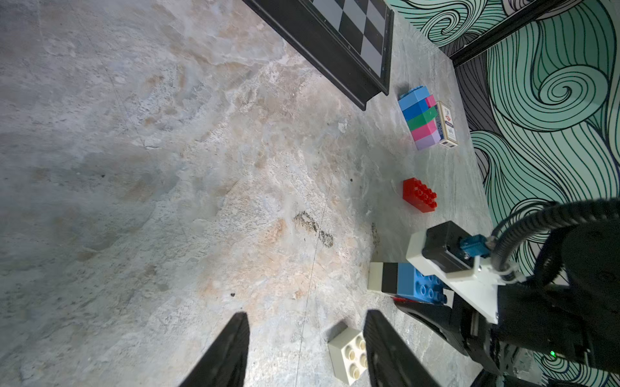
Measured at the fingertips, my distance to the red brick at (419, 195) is 312 millimetres.
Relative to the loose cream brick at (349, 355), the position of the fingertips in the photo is higher.
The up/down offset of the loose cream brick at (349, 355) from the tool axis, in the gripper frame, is 123 millimetres down.
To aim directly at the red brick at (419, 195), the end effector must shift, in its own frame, down.
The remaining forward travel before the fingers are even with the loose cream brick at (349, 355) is 54 millimetres.
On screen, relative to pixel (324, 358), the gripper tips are higher.
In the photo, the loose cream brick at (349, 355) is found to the right of the gripper.
